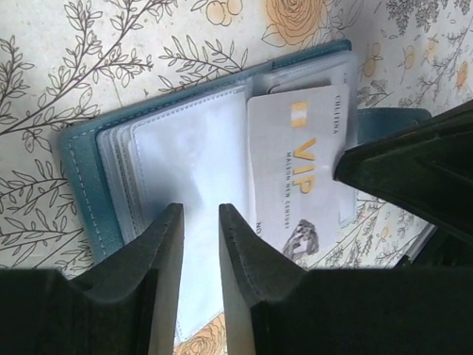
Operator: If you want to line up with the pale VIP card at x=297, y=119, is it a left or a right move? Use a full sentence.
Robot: Relative to the end effector, the pale VIP card at x=297, y=119 falls on the right.
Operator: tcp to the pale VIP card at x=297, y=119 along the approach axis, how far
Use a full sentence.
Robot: Measured along the approach axis, the fingertips are short of the pale VIP card at x=297, y=119 by 0.049 metres.
